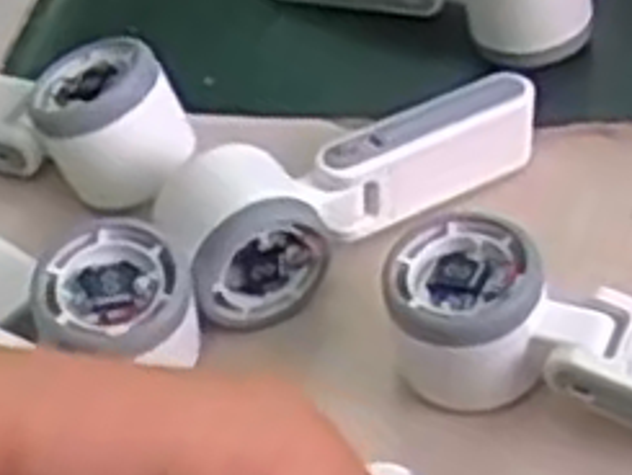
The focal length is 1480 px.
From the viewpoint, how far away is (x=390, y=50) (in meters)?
0.728

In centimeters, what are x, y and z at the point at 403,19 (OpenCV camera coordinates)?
(4.3, -10.6, 71.7)

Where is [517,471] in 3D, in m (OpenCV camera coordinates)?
(0.073, 0.084, 0.532)

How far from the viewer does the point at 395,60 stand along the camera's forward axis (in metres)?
0.729

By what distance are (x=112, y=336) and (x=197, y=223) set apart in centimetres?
5.8

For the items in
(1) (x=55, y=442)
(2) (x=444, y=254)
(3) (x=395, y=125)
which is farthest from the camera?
(3) (x=395, y=125)

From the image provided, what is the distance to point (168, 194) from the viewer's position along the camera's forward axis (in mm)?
578

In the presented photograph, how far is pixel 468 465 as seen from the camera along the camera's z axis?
21.04 inches

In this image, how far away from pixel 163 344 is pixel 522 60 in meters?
0.237

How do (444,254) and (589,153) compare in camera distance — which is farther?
(589,153)

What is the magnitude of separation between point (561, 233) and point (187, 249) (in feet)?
0.533

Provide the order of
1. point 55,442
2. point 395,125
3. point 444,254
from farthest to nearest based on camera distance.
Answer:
point 395,125 > point 444,254 > point 55,442

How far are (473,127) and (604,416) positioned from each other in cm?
14.6

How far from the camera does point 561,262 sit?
2.021 ft

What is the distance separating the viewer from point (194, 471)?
0.182 meters

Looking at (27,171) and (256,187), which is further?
(27,171)

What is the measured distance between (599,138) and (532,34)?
0.064 m

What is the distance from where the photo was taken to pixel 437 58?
2.341 feet

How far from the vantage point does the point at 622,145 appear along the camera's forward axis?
25.26 inches

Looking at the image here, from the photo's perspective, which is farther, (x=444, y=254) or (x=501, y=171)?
(x=501, y=171)

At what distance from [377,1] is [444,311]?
237 millimetres

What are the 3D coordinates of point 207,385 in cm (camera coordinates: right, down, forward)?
(-1.4, 1.9, 19.1)

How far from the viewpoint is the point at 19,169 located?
66.4 cm
